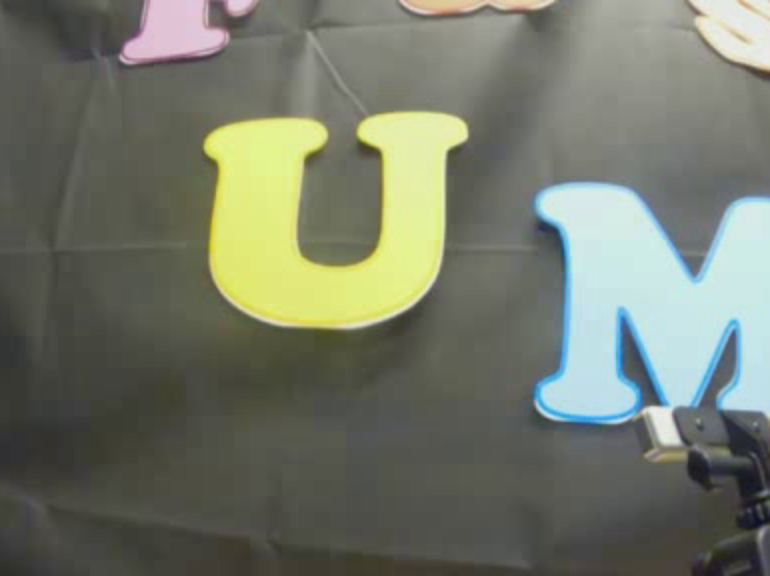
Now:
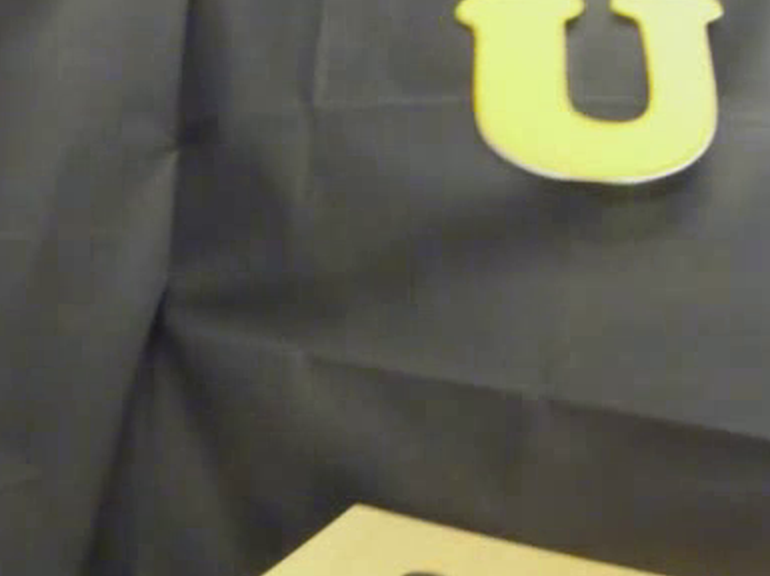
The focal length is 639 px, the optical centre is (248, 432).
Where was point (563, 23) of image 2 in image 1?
[304, 156]
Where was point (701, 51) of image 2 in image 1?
[438, 181]
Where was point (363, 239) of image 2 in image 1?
[93, 386]
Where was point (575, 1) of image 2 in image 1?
[320, 131]
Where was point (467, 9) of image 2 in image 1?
[214, 141]
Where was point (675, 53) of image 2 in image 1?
[411, 185]
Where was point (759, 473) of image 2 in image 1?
out of view
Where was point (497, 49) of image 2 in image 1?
[236, 187]
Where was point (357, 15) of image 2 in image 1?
[109, 146]
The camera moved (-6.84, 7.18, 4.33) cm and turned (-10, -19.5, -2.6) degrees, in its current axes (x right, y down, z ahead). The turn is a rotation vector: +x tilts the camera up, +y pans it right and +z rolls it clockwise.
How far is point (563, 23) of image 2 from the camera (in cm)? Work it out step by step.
In image 1: (304, 156)
Lens distortion: too large to triangulate
Depth ≈ 62.3 cm
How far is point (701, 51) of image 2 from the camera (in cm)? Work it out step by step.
In image 1: (438, 181)
Lens distortion: too large to triangulate
Depth ≈ 51.9 cm
